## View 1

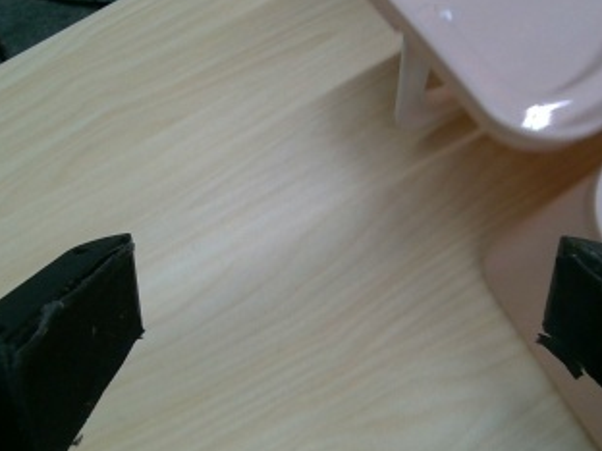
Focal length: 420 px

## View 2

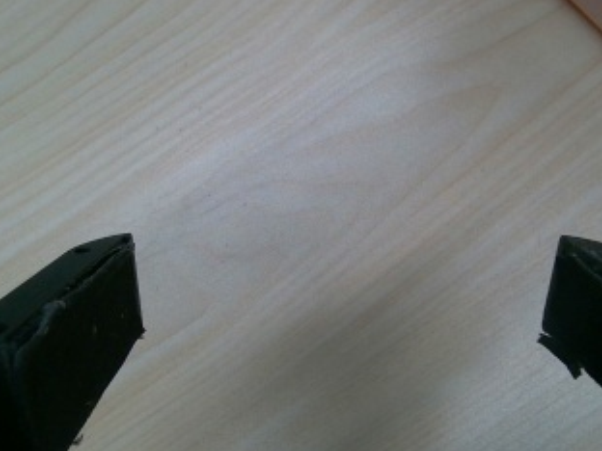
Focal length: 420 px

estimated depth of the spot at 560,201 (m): 0.136
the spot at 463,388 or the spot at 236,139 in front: spot at 463,388
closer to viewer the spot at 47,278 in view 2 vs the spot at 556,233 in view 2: spot at 47,278 in view 2
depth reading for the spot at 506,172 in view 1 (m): 0.255
